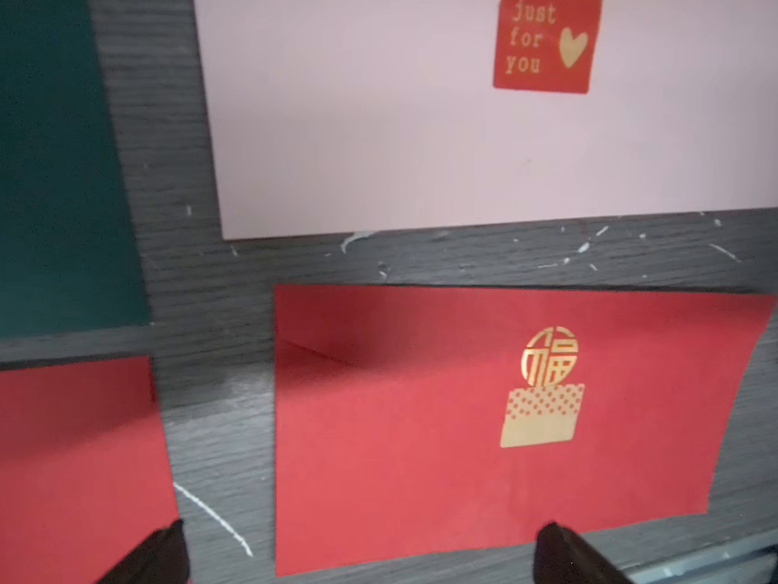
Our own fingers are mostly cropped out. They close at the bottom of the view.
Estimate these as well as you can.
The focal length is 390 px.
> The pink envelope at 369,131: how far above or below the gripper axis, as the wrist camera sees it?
8.5 centimetres up
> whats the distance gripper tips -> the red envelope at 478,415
Approx. 8.5 centimetres
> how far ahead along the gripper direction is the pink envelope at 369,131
Approx. 7.1 centimetres
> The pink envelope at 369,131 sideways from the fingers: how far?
0.5 centimetres to the right
